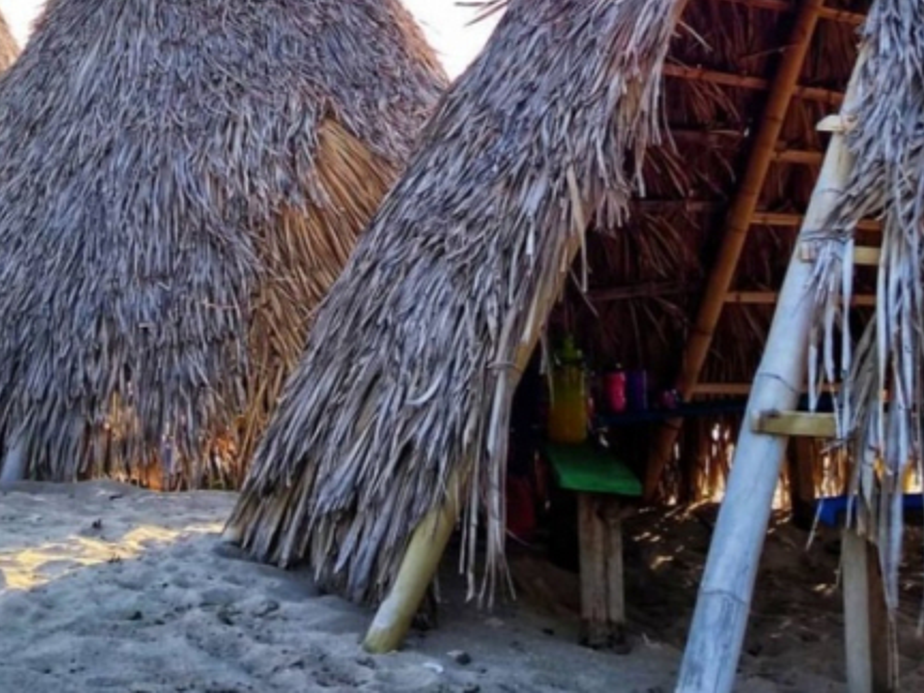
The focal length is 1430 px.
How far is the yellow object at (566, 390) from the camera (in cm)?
446.9
